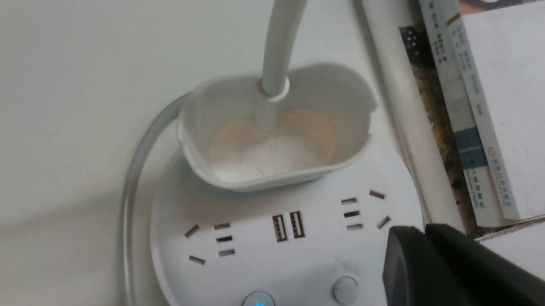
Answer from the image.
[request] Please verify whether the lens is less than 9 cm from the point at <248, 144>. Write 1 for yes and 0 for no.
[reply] 0
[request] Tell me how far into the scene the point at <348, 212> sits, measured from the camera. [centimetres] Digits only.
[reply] 18.7
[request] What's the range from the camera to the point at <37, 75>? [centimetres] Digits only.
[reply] 21.5
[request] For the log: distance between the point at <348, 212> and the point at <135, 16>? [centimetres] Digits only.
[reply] 16.2
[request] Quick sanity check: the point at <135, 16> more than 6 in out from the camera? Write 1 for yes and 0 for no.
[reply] 1
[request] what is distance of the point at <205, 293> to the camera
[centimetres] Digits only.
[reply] 17.9
